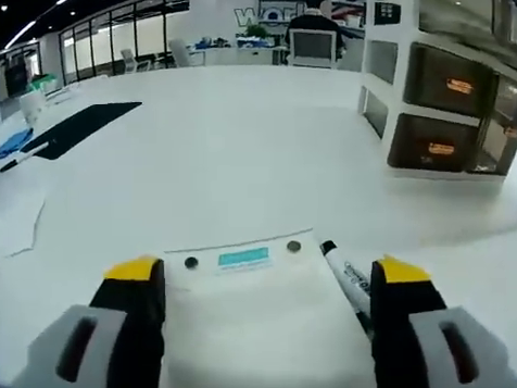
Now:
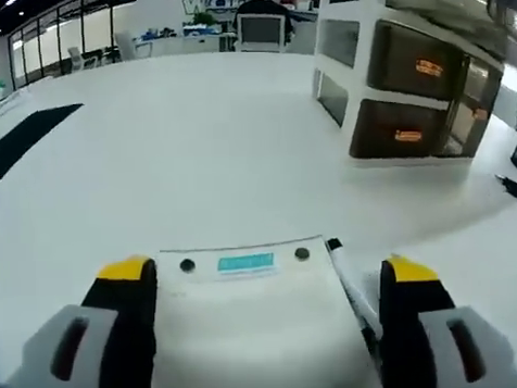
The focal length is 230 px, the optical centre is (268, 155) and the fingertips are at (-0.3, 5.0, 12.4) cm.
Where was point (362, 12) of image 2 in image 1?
[399, 35]
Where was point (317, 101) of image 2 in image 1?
[362, 116]
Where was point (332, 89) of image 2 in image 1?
[376, 105]
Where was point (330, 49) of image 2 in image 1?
[375, 67]
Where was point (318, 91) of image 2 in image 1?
[364, 107]
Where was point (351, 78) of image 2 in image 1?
[390, 94]
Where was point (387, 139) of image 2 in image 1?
[422, 152]
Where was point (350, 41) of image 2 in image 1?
[391, 61]
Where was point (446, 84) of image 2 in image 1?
[477, 101]
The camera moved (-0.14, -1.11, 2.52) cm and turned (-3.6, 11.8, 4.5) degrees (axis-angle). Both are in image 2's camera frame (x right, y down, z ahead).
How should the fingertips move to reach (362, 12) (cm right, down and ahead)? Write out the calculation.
Match in image 1: (399, 35)
Lens distortion: too large to triangulate
Depth by eye ≈ 15.9 cm
Right of the camera ≈ 8.1 cm
Down from the camera ≈ -12.4 cm
Offset = (right, down, depth) - fingertips = (8.1, -12.4, 15.9) - (-0.3, 5.0, 12.4) = (8.4, -17.4, 3.5) cm
Between the fingers? no
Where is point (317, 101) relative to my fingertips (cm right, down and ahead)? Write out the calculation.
Match in image 1: (362, 116)
Lens distortion: small
With the camera's turn undone = (362, 116) rotated by (3.6, -11.8, -4.5) degrees = (308, 98)
Shift in x = 308 - 317 = -9 px, too small to triangulate
Depth by eye ≈ 33.1 cm
Right of the camera ≈ 7.3 cm
Down from the camera ≈ -8.0 cm
Offset = (right, down, depth) - fingertips = (7.3, -8.0, 33.1) - (-0.3, 5.0, 12.4) = (7.6, -13.0, 20.7) cm
Between the fingers? no
